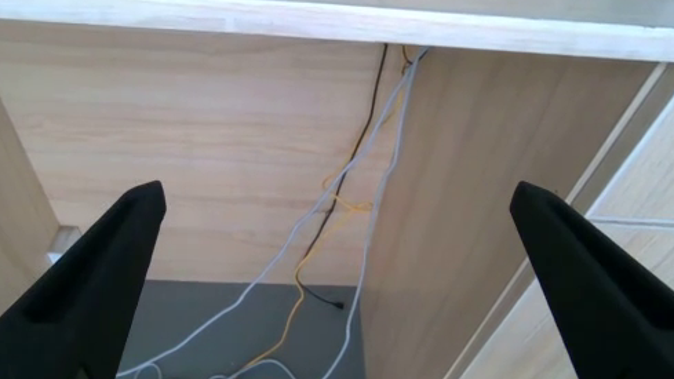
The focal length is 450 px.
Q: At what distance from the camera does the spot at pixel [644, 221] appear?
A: The range from the camera to the spot at pixel [644, 221] is 41.1 centimeters.
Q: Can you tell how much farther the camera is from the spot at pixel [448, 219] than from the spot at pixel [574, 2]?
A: Measured from the camera, the spot at pixel [448, 219] sits behind the spot at pixel [574, 2] by 35.4 centimeters.
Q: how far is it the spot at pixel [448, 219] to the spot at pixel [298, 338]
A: The real-world distance between the spot at pixel [448, 219] and the spot at pixel [298, 338] is approximately 63.7 centimeters.
